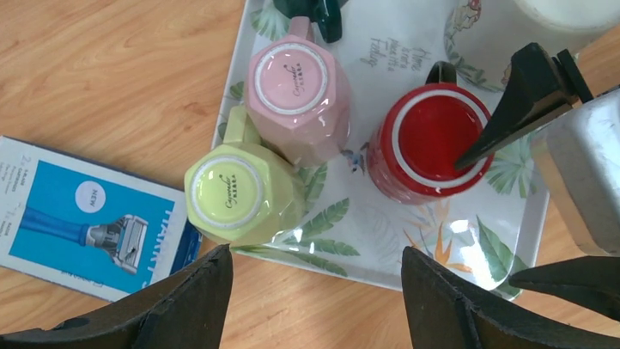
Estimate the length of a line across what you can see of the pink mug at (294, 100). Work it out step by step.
Physical span ≈ 6.9 cm
Edge pixels: (256, 127), (341, 68)
Apparent span = √((341 - 256)² + (127 - 68)²) = 103 px
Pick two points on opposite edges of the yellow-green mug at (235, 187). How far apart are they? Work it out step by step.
Physical span ≈ 7.1 cm
Edge pixels: (208, 153), (274, 235)
Apparent span = √((274 - 208)² + (235 - 153)²) = 105 px
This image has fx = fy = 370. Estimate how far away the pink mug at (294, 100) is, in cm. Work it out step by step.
Depth = focal length · physical span / apparent span = 370 · 6.9 / 103 = 24.8 cm
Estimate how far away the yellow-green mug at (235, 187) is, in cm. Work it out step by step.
Depth = focal length · physical span / apparent span = 370 · 7.1 / 105 = 25.0 cm
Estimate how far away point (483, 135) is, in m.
0.217
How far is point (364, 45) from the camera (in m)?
0.351
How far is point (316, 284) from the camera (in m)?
0.352
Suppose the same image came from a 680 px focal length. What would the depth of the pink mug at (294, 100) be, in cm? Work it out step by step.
Depth = focal length · physical span / apparent span = 680 · 6.9 / 103 = 45.6 cm
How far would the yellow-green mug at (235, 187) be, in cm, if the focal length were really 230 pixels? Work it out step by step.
Depth = focal length · physical span / apparent span = 230 · 7.1 / 105 = 15.6 cm
